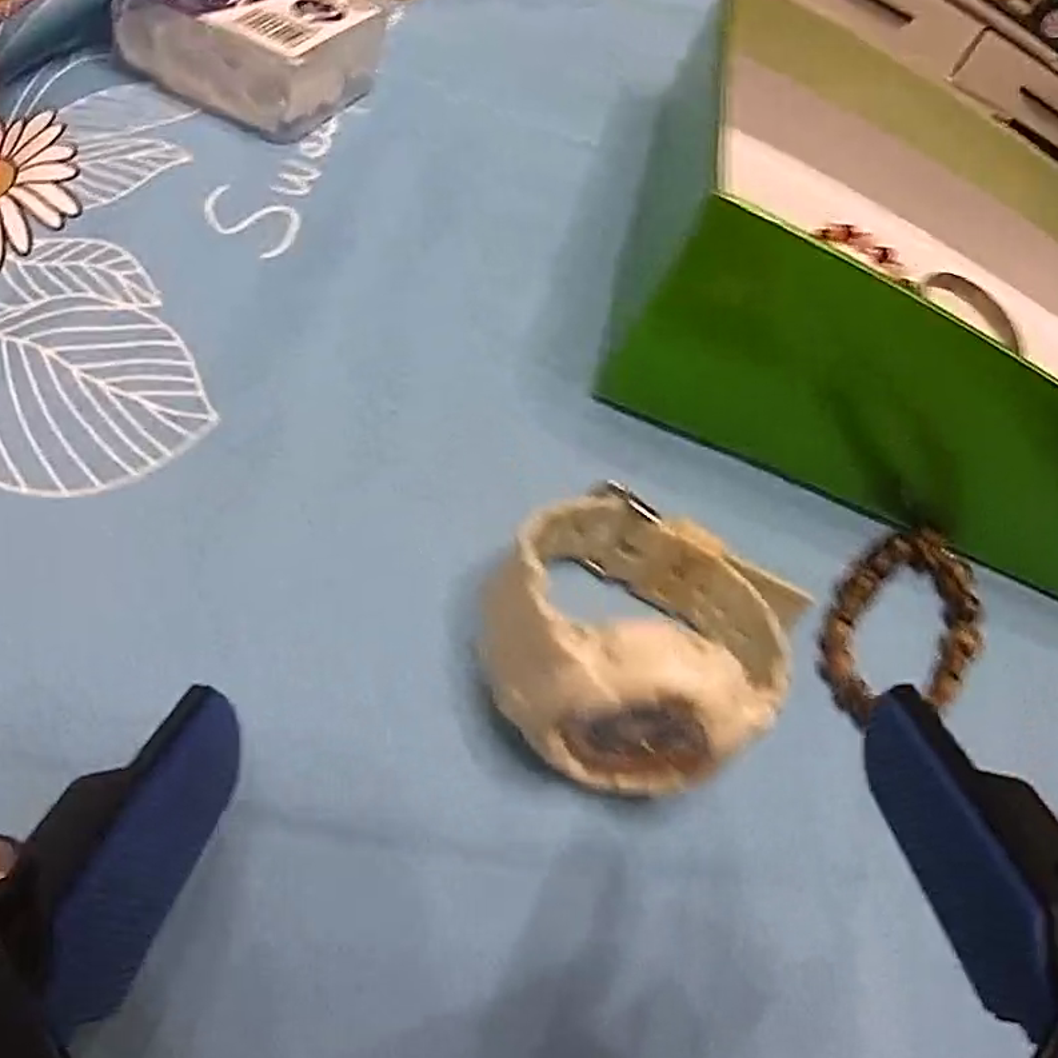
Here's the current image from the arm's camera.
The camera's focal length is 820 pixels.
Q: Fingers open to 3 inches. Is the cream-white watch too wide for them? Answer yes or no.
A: no
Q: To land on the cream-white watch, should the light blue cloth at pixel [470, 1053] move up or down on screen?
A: up
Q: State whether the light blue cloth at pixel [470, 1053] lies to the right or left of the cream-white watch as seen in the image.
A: left
